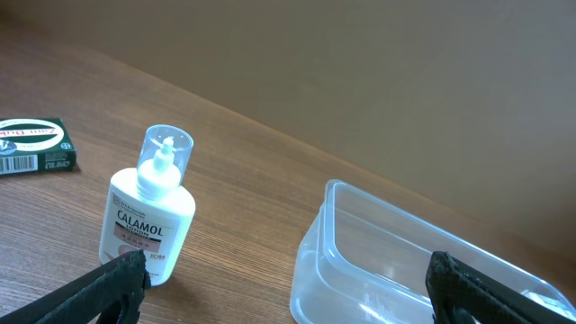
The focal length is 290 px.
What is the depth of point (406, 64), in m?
0.546
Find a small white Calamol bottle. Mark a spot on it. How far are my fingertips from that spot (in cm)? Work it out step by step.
Where the fingertips would meet: pixel (286, 265), depth ≈ 9.5 cm
Small white Calamol bottle: pixel (150, 206), depth ≈ 19.4 cm
Forward = object depth − fingertip depth = 19.4 − 9.5 = 9.9 cm
Right of the fingertips ≈ -9.1 cm
Down from the fingertips ≈ -0.4 cm
Total distance = √(forward² + right² + down²) = √(9.9² + (-9.1)² + (-0.4)²) = 13.5 cm
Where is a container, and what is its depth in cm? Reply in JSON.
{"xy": [369, 244], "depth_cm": 36.6}
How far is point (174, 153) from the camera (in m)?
0.191
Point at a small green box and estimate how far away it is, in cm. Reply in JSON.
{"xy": [37, 148], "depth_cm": 27.6}
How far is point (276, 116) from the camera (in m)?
0.610
